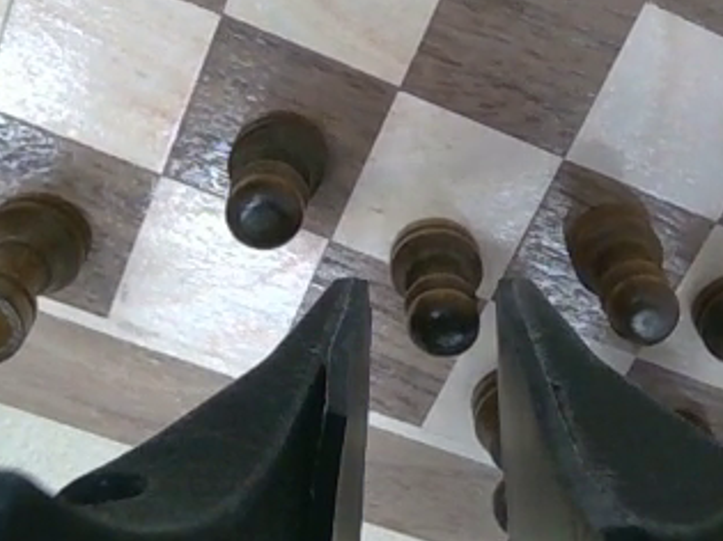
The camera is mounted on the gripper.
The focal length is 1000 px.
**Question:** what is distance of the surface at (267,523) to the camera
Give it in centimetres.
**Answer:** 6.9 centimetres

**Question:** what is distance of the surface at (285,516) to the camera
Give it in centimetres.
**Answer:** 7.6 centimetres

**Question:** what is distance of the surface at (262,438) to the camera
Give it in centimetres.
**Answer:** 8.7 centimetres

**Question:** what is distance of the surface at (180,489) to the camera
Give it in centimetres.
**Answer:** 7.4 centimetres

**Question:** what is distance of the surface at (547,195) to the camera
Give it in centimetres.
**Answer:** 17.0 centimetres

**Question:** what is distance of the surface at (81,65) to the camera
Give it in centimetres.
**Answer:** 16.1 centimetres

